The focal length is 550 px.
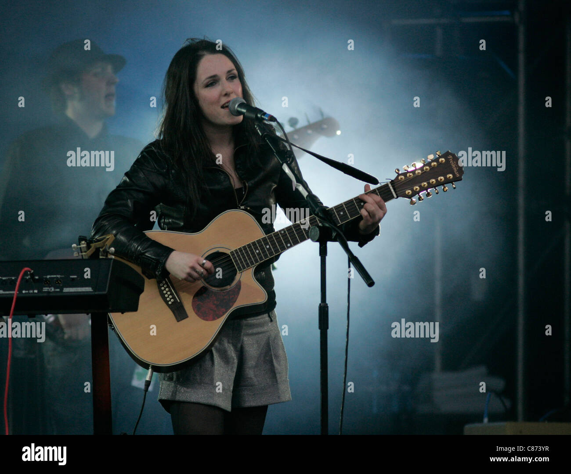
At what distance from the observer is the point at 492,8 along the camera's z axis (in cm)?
328

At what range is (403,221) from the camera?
11.0ft

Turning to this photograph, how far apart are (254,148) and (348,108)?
141 cm

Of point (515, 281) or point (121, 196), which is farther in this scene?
point (515, 281)

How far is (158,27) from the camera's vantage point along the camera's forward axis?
3254 mm

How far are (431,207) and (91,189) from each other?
2.03 metres

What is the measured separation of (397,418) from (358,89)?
6.45ft

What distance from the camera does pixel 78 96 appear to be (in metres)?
3.24

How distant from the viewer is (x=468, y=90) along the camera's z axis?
3.36m

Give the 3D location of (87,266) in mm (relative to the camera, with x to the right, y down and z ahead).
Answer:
(-488, 73, 1368)

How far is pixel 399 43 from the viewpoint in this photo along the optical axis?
3336 mm

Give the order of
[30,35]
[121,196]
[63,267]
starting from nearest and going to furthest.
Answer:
[63,267] → [121,196] → [30,35]

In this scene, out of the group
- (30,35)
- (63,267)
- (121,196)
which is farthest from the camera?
(30,35)

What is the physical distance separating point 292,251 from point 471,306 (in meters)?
1.13

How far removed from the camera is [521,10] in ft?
10.8

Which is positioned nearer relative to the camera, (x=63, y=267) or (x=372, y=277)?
(x=63, y=267)

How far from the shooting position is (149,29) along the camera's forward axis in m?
3.25

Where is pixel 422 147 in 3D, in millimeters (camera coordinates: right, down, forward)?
(824, -541, 3342)

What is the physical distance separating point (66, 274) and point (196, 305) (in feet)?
2.02

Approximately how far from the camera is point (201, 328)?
1860 mm

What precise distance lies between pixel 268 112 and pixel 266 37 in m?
0.44

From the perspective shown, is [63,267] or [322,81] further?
[322,81]

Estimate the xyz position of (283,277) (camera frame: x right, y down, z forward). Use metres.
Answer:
(-0.01, 0.25, 3.35)
